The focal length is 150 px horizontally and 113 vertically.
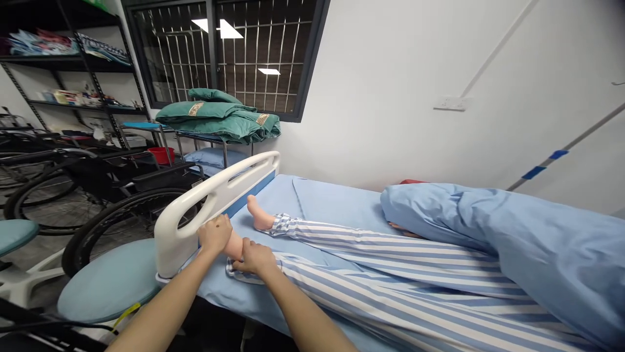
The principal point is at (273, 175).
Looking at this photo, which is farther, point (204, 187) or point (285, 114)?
point (285, 114)

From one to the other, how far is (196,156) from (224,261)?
1.355m

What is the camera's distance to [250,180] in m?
0.697

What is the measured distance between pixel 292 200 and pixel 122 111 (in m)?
2.445

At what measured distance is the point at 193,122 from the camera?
117.9 cm

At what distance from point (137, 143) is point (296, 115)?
6.680 feet

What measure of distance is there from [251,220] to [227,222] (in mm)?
231

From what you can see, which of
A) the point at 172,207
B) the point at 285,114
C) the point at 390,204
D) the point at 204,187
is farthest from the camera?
the point at 285,114

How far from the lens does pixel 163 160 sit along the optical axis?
1.745m

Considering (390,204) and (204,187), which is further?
(390,204)

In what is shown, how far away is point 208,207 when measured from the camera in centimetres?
48.1

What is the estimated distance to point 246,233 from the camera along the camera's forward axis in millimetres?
565

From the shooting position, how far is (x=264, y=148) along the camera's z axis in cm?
159.4

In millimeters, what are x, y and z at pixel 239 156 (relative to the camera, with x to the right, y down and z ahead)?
(-389, -281, 1719)

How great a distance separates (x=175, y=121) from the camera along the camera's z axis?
122.7cm

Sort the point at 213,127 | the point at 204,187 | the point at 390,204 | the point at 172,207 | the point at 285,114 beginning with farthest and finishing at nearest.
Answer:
the point at 285,114
the point at 213,127
the point at 390,204
the point at 204,187
the point at 172,207

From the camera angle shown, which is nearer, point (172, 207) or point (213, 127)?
point (172, 207)

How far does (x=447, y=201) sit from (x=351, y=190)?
451mm

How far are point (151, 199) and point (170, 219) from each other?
1.670ft

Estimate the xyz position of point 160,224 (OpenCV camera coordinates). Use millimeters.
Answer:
(-263, 150, 352)

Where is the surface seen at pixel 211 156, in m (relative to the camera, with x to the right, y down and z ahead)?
(-0.603, -0.235, 1.457)

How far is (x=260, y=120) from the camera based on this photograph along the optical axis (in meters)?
1.127

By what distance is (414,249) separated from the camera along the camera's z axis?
47.6 cm
